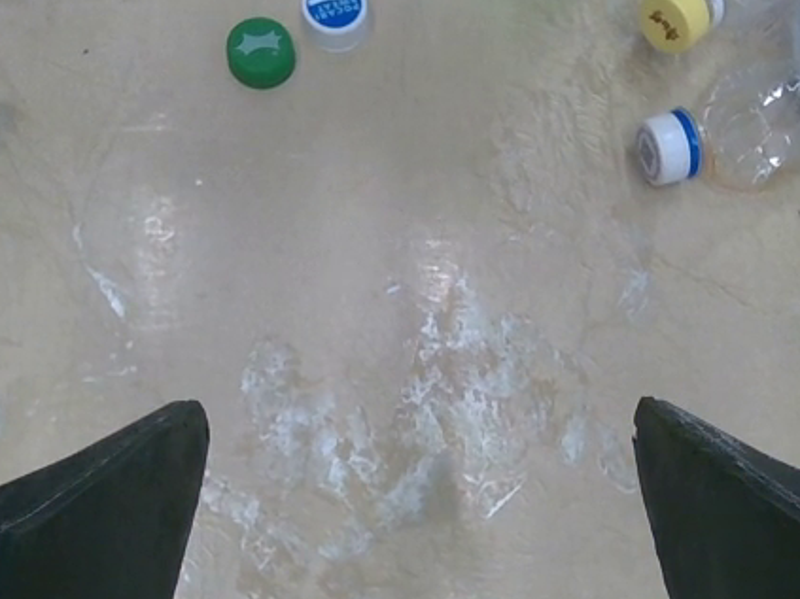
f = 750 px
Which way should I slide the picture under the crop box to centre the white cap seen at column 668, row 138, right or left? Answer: Left.
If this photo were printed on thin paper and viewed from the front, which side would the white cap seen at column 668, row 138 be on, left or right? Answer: Right.
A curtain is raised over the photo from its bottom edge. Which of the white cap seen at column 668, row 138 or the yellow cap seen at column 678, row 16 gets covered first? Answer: The white cap.
